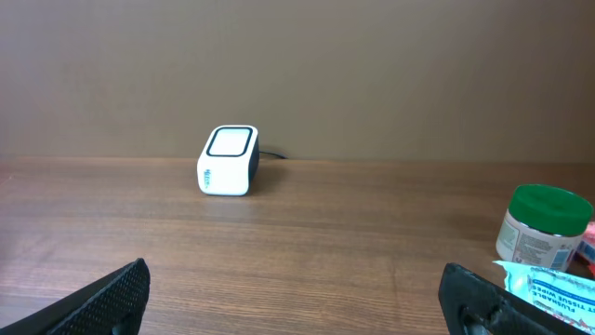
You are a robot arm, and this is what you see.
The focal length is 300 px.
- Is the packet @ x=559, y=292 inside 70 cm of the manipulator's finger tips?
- Yes.
